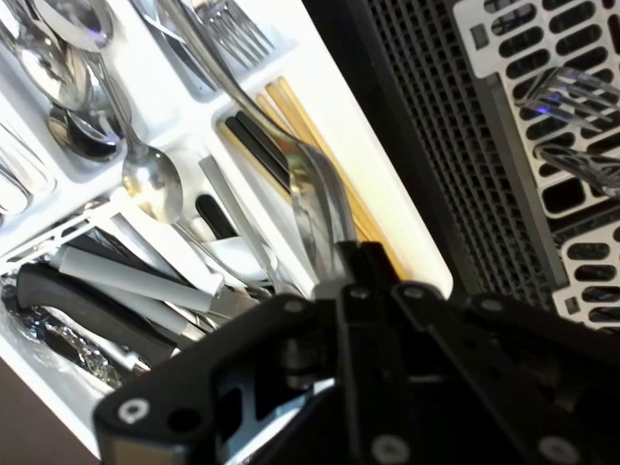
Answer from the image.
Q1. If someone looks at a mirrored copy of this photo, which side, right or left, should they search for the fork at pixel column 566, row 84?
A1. left

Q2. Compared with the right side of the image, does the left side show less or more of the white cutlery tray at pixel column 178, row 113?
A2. more

